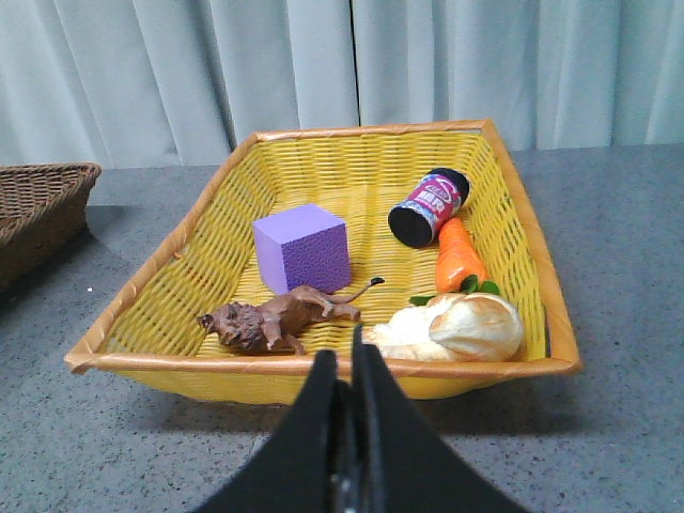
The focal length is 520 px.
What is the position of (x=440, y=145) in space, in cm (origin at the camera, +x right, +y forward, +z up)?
(11.7, 60.1, 11.2)

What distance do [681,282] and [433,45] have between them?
0.411m

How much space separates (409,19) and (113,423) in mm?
565

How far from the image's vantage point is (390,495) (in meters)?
0.063

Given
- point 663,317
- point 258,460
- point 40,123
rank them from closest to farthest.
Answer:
1. point 258,460
2. point 663,317
3. point 40,123

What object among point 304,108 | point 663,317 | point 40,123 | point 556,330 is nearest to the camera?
point 556,330

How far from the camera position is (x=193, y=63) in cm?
71.9

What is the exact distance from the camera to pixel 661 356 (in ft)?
1.168

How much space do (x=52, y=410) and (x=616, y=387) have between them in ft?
1.232

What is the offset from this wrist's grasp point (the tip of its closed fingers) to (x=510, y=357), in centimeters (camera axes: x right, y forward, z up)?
(9.4, 18.2, -3.2)

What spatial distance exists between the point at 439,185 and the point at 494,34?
0.907ft

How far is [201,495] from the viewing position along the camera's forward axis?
298 millimetres

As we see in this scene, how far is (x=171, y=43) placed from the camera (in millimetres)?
707

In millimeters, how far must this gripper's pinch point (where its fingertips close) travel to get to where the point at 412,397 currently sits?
222

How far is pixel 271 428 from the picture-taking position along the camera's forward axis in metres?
0.335

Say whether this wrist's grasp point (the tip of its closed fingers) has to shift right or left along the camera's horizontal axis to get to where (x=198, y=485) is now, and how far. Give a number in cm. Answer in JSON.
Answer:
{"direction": "left", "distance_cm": 8.3}

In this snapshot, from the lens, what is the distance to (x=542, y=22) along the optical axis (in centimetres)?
65.4

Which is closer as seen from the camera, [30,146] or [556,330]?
[556,330]

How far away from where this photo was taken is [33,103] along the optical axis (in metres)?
0.802

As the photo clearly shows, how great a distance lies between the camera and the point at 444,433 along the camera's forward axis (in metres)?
0.318

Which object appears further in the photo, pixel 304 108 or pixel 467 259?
pixel 304 108

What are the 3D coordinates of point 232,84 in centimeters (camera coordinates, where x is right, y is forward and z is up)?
(-14.6, 72.9, 22.0)

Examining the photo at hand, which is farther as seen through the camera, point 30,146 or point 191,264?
point 30,146

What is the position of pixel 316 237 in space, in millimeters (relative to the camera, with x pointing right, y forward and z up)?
(-17, 418, 5)

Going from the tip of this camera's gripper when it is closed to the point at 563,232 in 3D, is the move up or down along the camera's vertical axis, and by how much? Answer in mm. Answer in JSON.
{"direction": "up", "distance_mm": 43}

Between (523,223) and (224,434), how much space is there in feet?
0.839

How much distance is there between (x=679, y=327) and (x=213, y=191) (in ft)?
1.331
